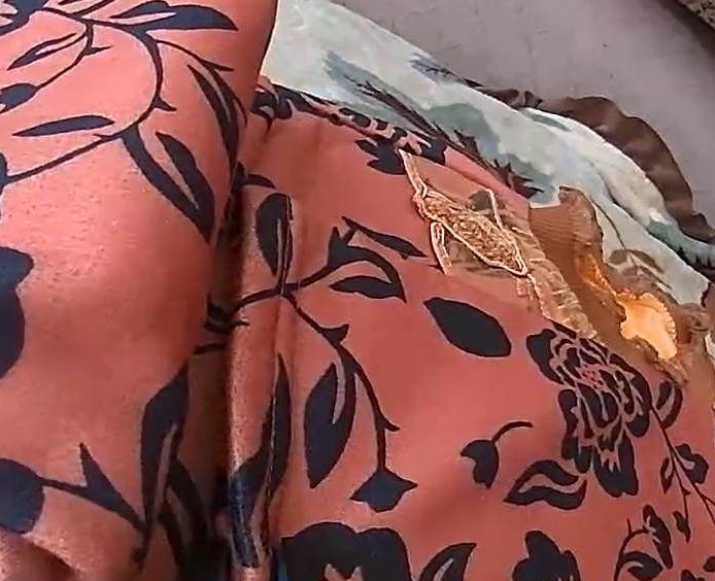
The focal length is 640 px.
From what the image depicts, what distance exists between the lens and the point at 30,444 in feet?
0.24

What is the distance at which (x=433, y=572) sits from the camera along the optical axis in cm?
12.4

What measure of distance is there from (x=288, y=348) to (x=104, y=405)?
0.06 meters

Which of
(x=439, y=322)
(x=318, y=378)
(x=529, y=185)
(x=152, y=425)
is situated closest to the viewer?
(x=152, y=425)

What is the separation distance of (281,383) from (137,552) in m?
0.06

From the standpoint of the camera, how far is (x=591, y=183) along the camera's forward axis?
427 mm

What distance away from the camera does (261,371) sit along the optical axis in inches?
5.06

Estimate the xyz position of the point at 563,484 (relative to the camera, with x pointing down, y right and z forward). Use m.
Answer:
(0.053, 0.061, 0.169)

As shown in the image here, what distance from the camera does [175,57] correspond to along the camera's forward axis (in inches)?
5.20

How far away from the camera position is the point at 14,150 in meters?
0.11

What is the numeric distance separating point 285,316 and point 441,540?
0.202 feet

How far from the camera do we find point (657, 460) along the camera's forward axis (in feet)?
0.70

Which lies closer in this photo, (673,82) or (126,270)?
(126,270)

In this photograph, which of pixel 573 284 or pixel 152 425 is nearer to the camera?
pixel 152 425

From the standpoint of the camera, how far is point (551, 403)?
18.4 centimetres

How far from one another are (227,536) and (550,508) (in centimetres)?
9.6

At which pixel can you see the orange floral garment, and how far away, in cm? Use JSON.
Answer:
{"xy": [54, 265], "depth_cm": 8.9}

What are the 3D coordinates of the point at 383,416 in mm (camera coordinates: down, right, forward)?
(29, 6, 144)
